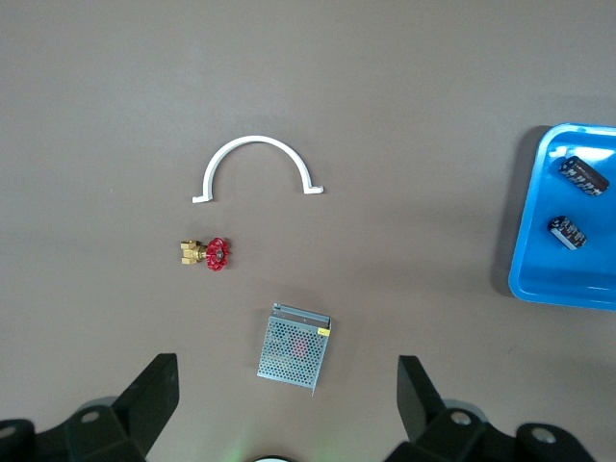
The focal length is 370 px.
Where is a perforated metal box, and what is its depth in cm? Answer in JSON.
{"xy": [298, 332], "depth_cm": 59.1}
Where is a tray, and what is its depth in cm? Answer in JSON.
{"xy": [551, 273], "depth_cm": 58.1}
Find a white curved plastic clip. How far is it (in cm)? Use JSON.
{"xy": [208, 178], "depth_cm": 56.5}
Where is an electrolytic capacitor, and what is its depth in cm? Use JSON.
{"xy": [576, 170], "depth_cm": 52.7}
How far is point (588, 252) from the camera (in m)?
0.572
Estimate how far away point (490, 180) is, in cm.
56.1
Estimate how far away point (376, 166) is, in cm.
56.5
